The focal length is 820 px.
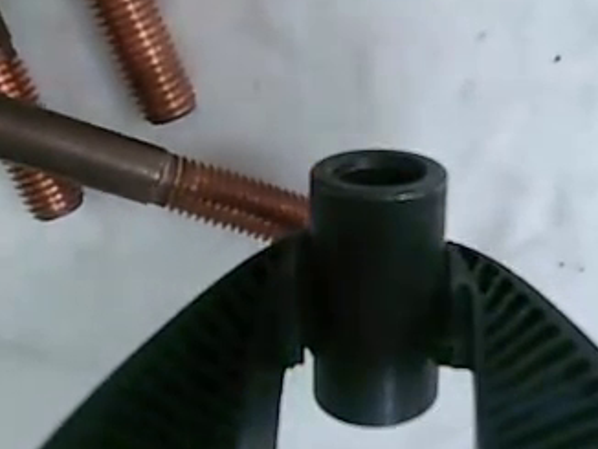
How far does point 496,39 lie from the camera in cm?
13.9

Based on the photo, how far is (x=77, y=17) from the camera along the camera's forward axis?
143mm

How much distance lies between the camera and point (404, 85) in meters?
0.143

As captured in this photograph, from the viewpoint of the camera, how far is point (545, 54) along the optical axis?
0.140 m

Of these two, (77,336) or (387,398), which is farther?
(77,336)

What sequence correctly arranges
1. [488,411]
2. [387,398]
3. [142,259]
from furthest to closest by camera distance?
[142,259], [387,398], [488,411]

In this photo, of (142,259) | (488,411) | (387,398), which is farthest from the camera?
(142,259)

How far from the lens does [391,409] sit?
0.122 m

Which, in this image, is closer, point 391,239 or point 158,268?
point 391,239

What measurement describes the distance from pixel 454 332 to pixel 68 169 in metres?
0.066

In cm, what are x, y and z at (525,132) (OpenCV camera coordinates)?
(4.0, -1.6, 14.4)

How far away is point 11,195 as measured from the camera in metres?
0.153

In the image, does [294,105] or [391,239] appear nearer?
[391,239]

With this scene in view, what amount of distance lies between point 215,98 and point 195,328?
0.051 meters

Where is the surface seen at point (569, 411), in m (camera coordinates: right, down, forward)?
(0.030, 0.021, 0.091)

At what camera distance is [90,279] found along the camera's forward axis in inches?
6.18

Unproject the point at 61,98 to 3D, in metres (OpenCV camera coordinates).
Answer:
(-0.040, -0.022, 0.147)

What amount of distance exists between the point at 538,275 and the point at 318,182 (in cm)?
6.0

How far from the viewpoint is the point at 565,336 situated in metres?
0.104

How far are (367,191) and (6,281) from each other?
79mm

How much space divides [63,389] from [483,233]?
83mm

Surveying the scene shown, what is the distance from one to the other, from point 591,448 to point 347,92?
0.078 m

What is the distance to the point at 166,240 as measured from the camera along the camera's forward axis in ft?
0.505
